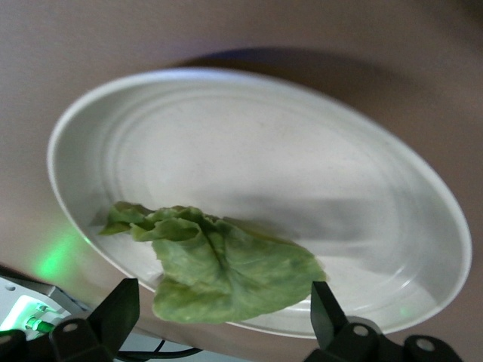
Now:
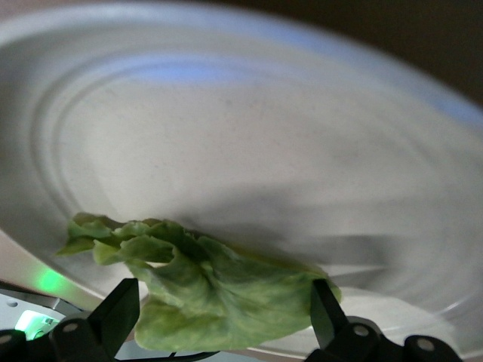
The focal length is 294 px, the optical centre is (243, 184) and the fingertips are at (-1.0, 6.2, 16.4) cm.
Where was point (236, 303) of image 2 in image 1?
[241, 282]
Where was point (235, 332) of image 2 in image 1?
[238, 307]
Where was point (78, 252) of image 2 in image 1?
[114, 233]
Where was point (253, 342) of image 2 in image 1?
[252, 315]
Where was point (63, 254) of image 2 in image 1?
[104, 234]
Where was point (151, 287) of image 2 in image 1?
[167, 268]
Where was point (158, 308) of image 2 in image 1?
[171, 285]
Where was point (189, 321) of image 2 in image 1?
[199, 297]
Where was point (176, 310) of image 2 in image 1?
[188, 287]
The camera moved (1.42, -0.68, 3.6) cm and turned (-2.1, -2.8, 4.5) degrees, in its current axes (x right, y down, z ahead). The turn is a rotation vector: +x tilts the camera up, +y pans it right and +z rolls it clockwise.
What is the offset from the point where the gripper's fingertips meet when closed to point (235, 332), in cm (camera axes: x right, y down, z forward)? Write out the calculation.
Same point in image 1: (238, 307)
Lens distortion: small
Corrected for the turn = (238, 307) rotated by (2.1, 2.8, -4.5) degrees = (261, 294)
Shift in y = 294 − 332 = -38 px
Pixels from centre = 294 − 184 = 110 px
Depth = (focal length × move down − pixels from centre × move ahead) / shift = (294 × (-0.68) − 110 × 3.6) / (-38) = (-199.92 − 396) / (-38) = -595.92 / (-38) = 15.7 cm
Right of the camera = (x − centre x) × depth / focal length = (235 − 243) × 15.7 / 294 = -0.4 cm
Down from the camera = (y − centre y) × depth / focal length = (332 − 184) × 15.7 / 294 = 7.9 cm
From the fingertips = (right, down, depth) − fingertips = (-0.4, 7.9, 15.7) − (-1.0, 6.2, 16.4) = (0.6, 1.7, -0.7) cm
Is that point where the fingertips would close? maybe
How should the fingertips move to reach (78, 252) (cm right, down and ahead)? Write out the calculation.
Same point in image 1: (114, 233)
Lens distortion: small
Corrected for the turn = (114, 233) rotated by (2.1, 2.8, -4.5) degrees = (135, 230)
Shift in x = 135 − 78 = 57 px
Pixels from centre = 135 − 243 = -108 px
Depth = (focal length × move right − pixels from centre × move ahead) / shift = (294 × 1.42 − (-108) × 3.6) / 57 = (417.48 − (-388.8)) / 57 = 806.28 / 57 = 14.1 cm
Right of the camera ≈ -8.1 cm
Down from the camera ≈ 3.3 cm
From the fingertips = (right, down, depth) − fingertips = (-8.1, 3.3, 14.1) − (-1.0, 6.2, 16.4) = (-7.1, -2.9, -2.3) cm
Is that point where the fingertips would close? no
